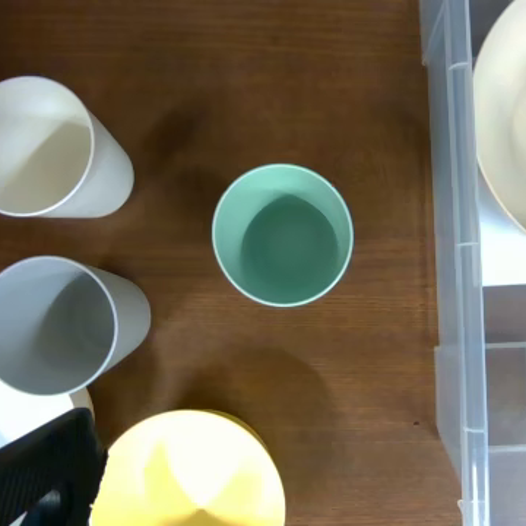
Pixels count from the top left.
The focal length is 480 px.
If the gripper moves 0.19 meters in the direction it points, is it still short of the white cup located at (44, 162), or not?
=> yes
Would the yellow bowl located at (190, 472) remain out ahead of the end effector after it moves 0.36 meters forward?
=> no
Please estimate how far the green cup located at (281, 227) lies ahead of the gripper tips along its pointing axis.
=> 0.242 meters
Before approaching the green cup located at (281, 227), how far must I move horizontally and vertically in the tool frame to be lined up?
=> left by 0.036 meters, down by 0.052 meters
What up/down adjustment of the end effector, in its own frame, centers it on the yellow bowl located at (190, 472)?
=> down by 0.205 meters
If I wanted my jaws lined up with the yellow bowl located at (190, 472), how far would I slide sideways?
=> left by 0.100 meters
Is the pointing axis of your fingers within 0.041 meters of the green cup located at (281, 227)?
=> no
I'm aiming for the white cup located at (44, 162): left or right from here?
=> left
